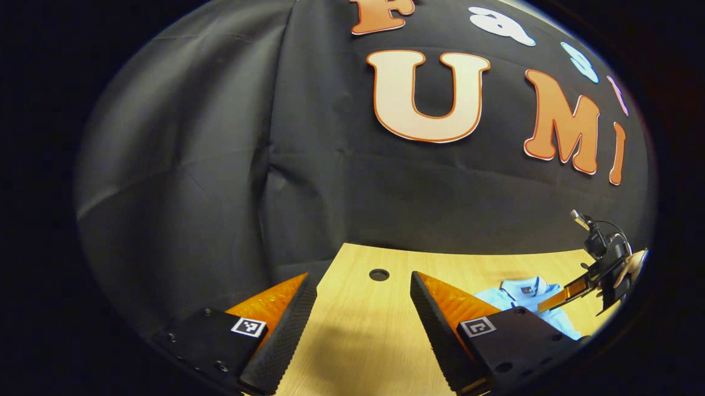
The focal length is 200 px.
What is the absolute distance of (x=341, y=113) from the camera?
0.53 m

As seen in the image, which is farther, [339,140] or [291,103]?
[339,140]

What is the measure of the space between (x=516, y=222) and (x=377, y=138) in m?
0.52

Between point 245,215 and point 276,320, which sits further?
point 245,215

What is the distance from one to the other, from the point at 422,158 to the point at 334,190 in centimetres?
27.8

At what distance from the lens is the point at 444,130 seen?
437 mm

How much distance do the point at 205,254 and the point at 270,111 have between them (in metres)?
0.44

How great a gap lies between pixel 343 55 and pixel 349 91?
15.5 centimetres

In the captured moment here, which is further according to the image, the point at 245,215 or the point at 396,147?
the point at 396,147

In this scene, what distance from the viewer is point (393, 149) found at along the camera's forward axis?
51.5 centimetres

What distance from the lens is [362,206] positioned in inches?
23.42

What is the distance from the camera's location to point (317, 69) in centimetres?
44.8

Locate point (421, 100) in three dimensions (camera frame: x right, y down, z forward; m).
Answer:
(0.176, -0.292, 0.432)

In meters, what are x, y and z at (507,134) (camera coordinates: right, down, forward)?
(0.401, -0.191, 0.366)

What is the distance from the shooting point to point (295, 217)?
0.56 metres

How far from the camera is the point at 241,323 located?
64 millimetres

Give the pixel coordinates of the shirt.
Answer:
[522, 292]

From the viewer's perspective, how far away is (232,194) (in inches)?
15.20
